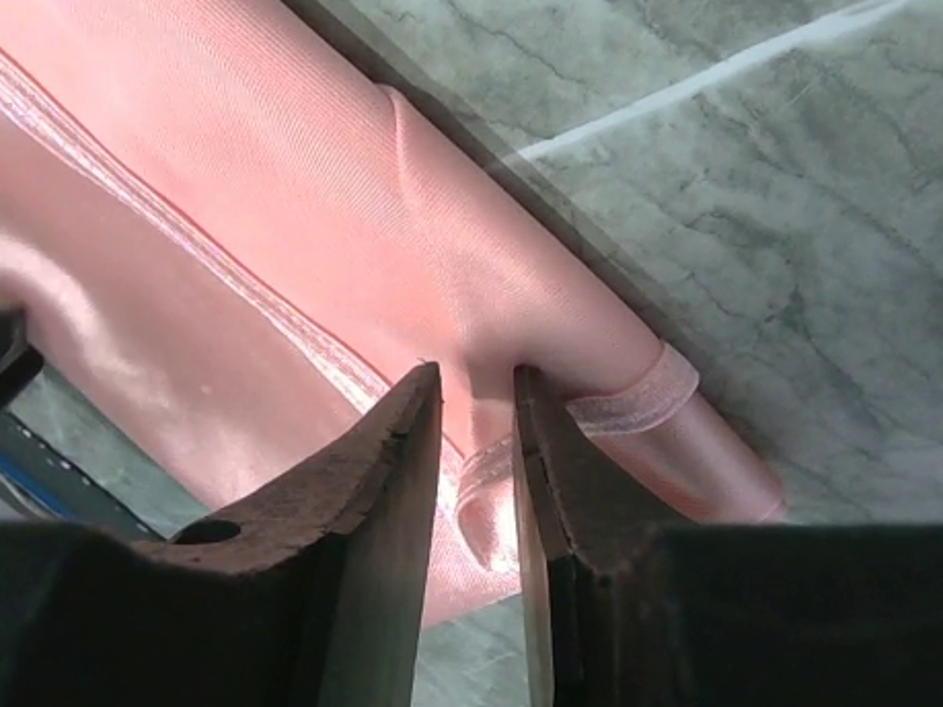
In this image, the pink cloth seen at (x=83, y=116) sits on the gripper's left.
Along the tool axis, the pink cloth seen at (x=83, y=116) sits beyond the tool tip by 0.048 metres.
